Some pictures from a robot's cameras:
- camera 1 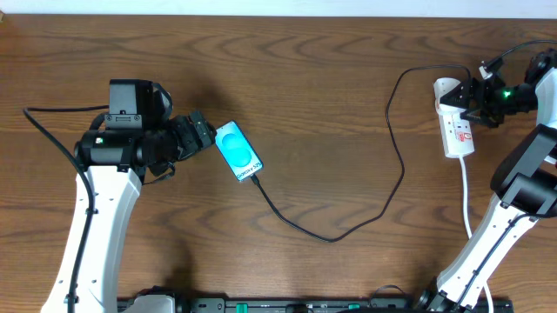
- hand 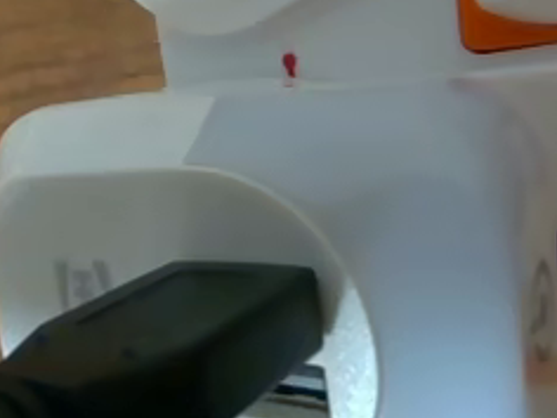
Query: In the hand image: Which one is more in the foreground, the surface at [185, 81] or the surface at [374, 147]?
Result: the surface at [374, 147]
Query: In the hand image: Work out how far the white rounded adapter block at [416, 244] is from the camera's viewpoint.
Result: 7.1 cm
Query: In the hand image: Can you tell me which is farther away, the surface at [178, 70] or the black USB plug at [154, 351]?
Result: the surface at [178, 70]
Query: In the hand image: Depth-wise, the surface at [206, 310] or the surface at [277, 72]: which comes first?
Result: the surface at [206, 310]
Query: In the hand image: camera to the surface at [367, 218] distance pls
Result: 7.2 cm
